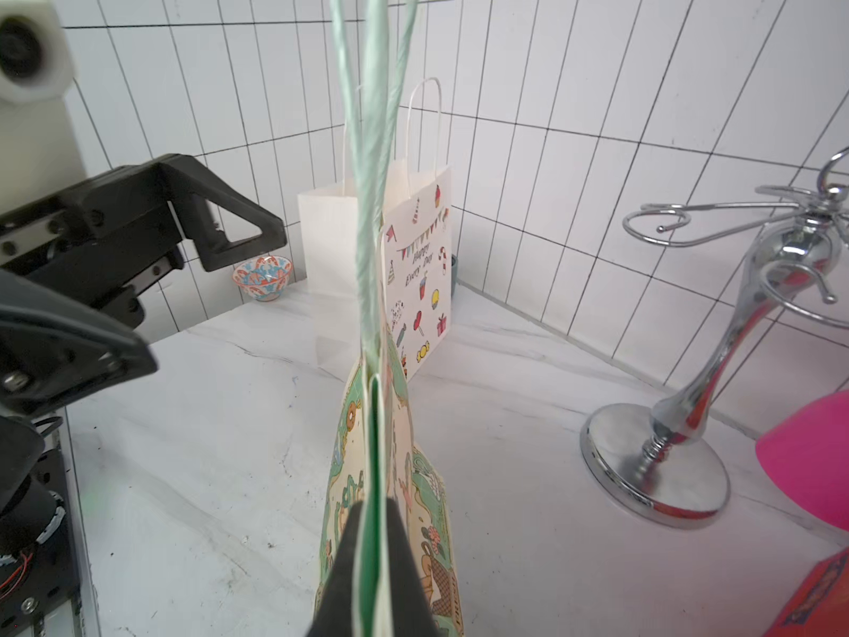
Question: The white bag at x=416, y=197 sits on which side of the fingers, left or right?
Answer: right

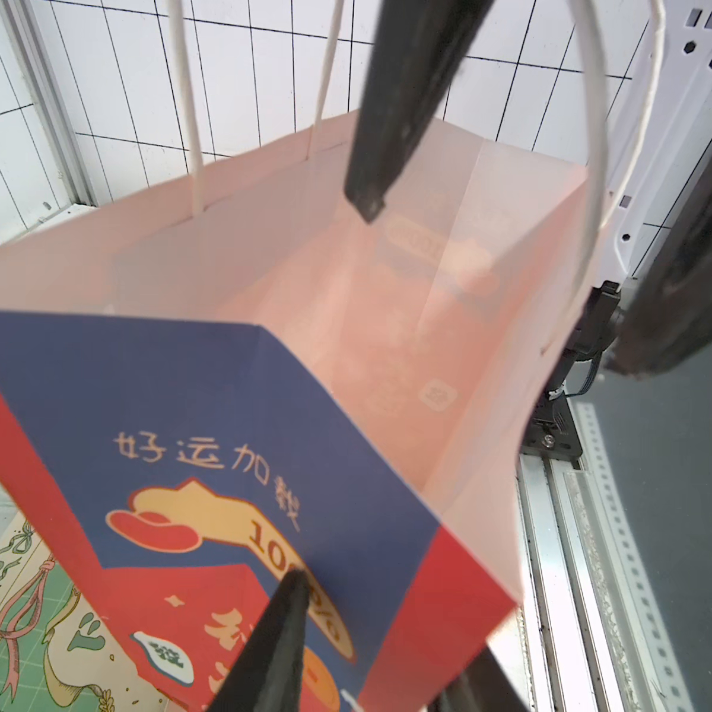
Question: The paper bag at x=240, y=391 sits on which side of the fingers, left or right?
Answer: left

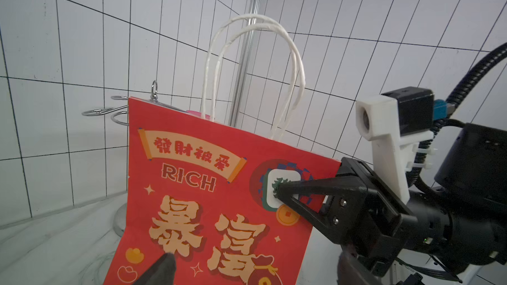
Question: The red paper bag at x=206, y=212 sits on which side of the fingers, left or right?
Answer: left

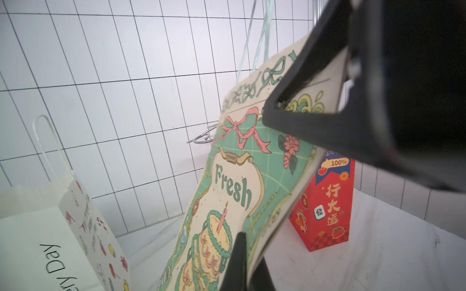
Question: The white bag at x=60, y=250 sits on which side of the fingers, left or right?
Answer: left

